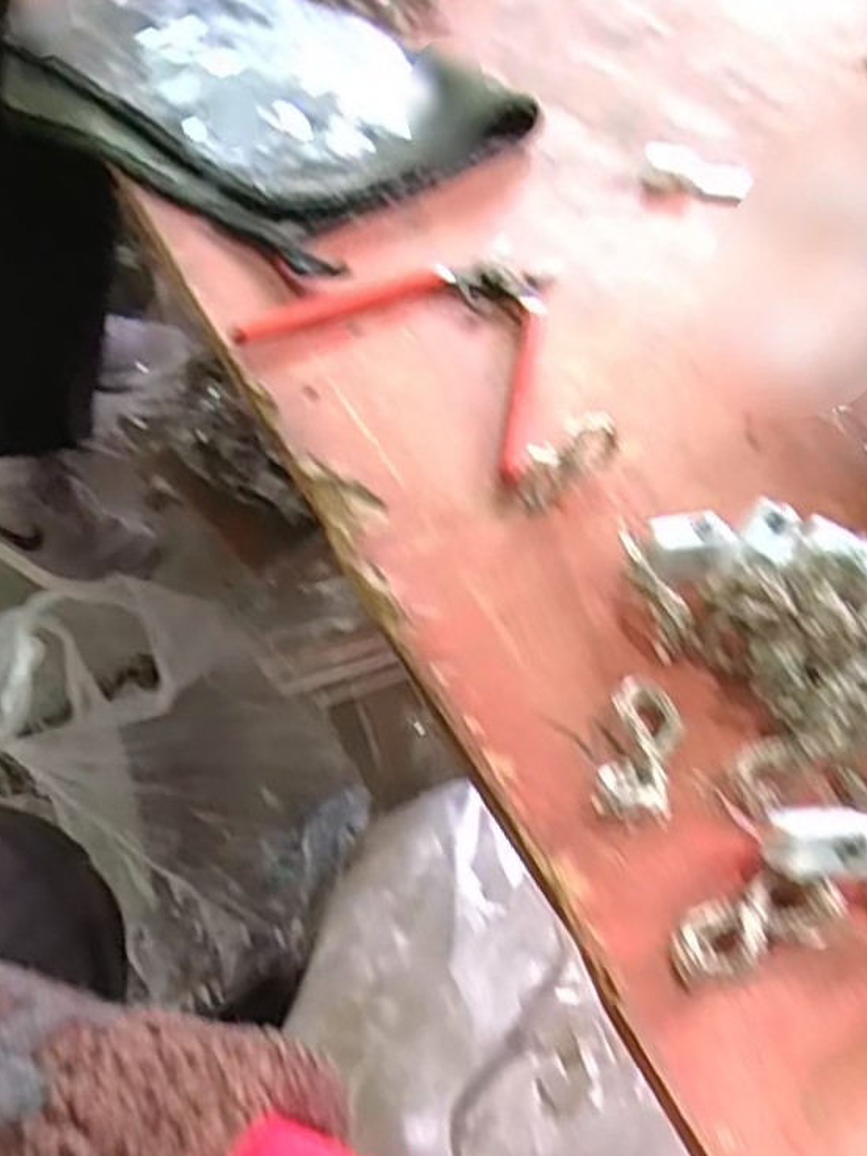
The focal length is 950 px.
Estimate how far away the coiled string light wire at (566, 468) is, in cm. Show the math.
Edge pixels: (515, 496), (612, 420)
True span across the line of sight ≈ 4.6 cm
Apparent span = sqrt((612 - 515)^2 + (496 - 420)^2) = 123 px
Distance from the camera = focal length * true span / apparent span = 950 * 4.6 / 123 = 35.5 cm
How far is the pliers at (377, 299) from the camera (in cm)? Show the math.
Edge pixels: (236, 325), (521, 475)
True span across the line of sight ≈ 13.5 cm
Apparent span = sqrt((521 - 236)^2 + (475 - 325)^2) = 322 px
Distance from the camera = focal length * true span / apparent span = 950 * 13.5 / 322 = 39.8 cm
